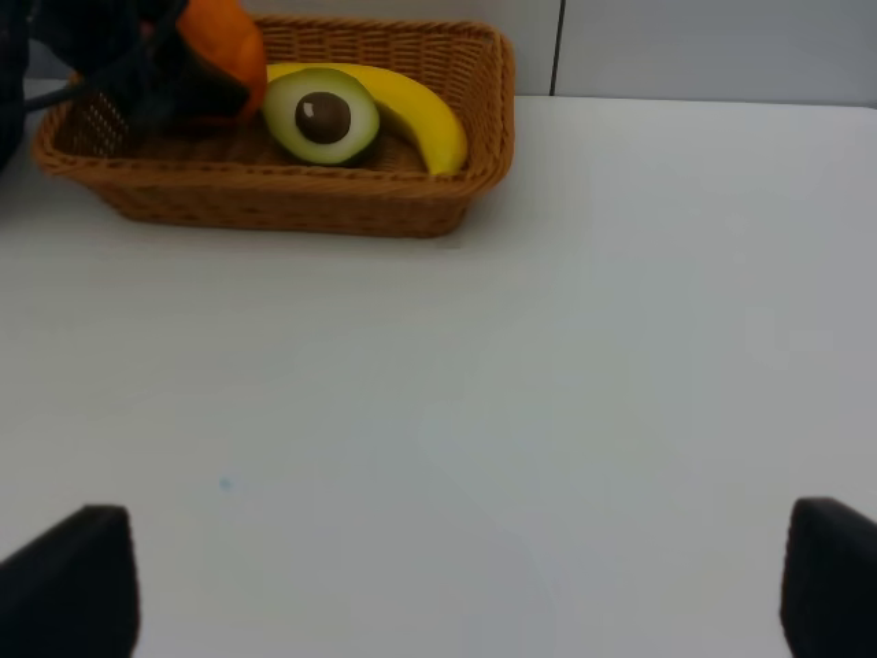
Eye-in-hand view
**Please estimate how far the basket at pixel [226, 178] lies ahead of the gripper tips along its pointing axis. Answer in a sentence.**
Depth-wise, along the approach, the basket at pixel [226, 178] lies in front of the fingers by 15.2 in.

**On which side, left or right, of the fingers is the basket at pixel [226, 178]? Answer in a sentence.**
Relative to the end effector, the basket at pixel [226, 178] falls on the left.

